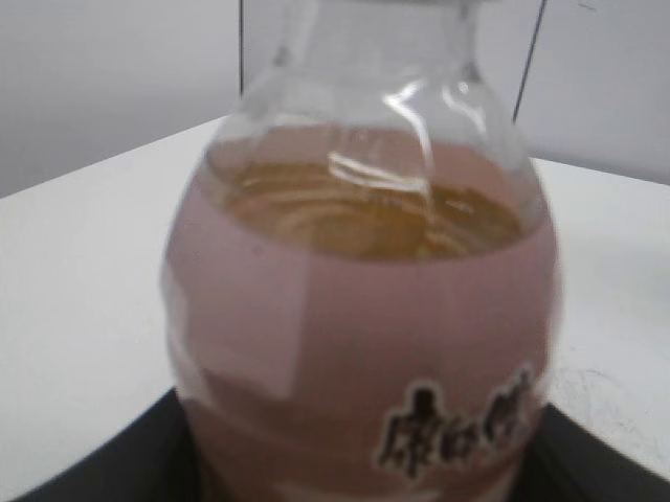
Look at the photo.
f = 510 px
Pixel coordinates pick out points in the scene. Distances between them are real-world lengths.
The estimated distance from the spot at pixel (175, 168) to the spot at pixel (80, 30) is 152 millimeters.
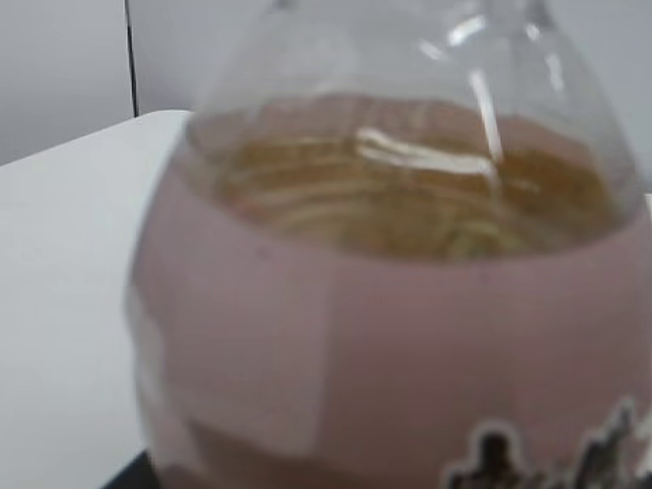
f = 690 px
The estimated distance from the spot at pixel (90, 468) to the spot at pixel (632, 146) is 385 millimeters.
